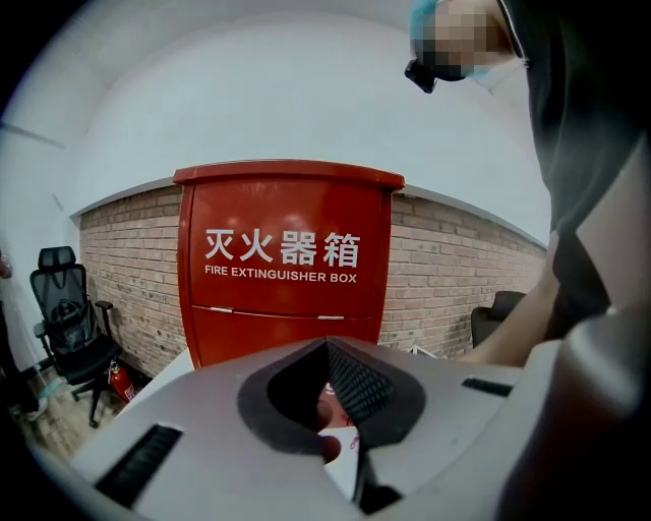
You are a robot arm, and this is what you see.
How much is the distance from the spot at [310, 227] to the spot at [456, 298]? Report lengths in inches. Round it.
39
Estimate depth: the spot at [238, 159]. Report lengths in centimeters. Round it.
44
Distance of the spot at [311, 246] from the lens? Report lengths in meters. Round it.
0.20
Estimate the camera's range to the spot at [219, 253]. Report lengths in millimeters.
194
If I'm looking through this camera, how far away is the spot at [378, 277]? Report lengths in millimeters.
216
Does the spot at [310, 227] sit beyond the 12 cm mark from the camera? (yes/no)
Yes.
